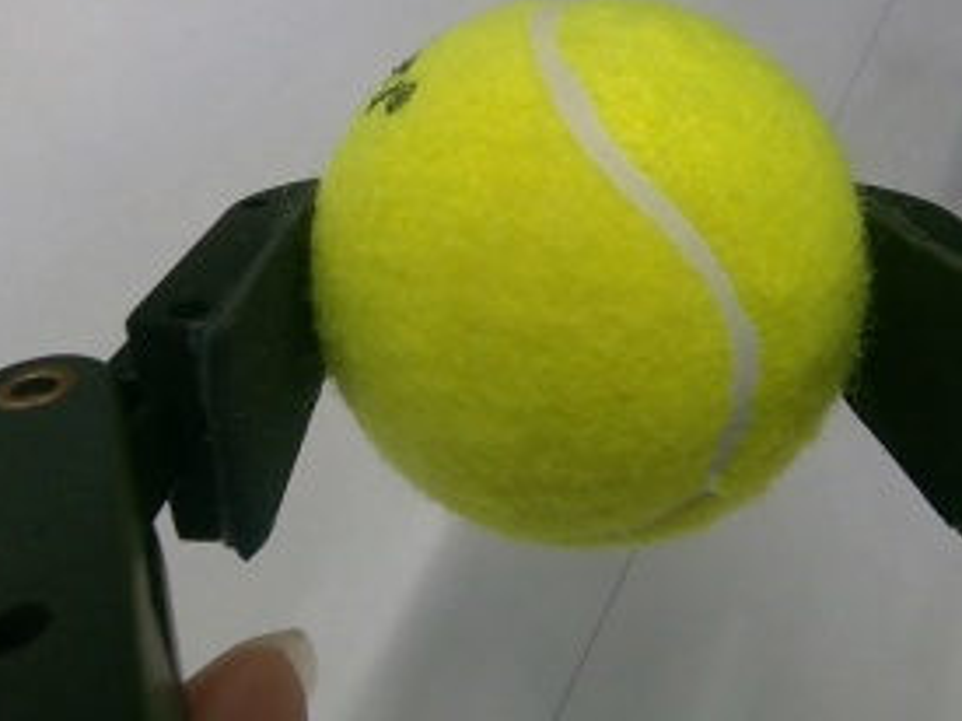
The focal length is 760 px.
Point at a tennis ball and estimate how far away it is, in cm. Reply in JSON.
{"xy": [592, 267], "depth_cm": 6.0}
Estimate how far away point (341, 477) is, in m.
0.19
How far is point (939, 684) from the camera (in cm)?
18.5
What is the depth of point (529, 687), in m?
0.17
